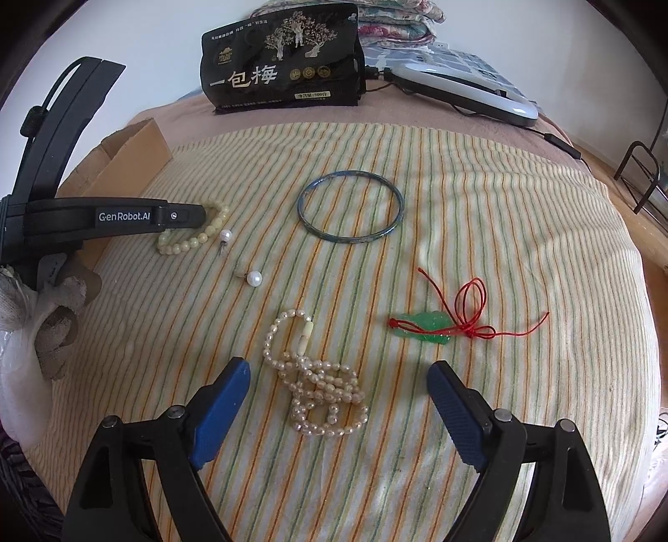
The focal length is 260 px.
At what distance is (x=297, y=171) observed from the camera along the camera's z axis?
0.613 feet

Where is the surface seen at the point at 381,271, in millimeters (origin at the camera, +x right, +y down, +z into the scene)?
(24, -10, 138)

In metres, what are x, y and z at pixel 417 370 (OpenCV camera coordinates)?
(0.038, 0.038, 0.113)

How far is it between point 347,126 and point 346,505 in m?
0.29

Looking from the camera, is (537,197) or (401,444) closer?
(401,444)

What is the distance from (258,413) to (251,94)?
0.37 metres

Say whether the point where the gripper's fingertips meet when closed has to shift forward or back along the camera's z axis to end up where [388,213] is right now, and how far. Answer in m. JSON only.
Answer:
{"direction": "forward", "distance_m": 0.028}

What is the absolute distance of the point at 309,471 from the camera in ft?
0.31

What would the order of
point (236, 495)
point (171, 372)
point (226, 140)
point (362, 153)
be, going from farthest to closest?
point (226, 140) → point (362, 153) → point (171, 372) → point (236, 495)

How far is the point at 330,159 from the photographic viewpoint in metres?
0.19

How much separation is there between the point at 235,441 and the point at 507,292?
0.17 metres

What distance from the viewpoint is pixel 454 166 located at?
17.9cm

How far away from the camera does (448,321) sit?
0.12 meters

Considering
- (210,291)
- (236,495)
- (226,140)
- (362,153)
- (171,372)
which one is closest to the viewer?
(236,495)

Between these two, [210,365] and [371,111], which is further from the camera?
[371,111]

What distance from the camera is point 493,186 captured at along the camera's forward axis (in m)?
0.17

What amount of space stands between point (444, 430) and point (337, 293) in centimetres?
8.7

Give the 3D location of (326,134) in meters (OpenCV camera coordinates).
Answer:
(-0.009, -0.148, 0.213)

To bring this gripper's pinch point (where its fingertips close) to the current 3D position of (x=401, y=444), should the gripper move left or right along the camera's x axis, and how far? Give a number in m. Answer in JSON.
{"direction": "right", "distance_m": 0.028}

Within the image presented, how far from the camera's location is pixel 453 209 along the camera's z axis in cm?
15.5

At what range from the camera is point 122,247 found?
172mm

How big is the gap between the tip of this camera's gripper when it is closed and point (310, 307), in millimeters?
31

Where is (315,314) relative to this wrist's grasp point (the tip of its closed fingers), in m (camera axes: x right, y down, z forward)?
(-0.012, -0.024, 0.001)

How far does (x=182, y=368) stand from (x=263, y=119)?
11.54 inches

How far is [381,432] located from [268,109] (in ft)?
1.23

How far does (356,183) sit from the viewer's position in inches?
6.81
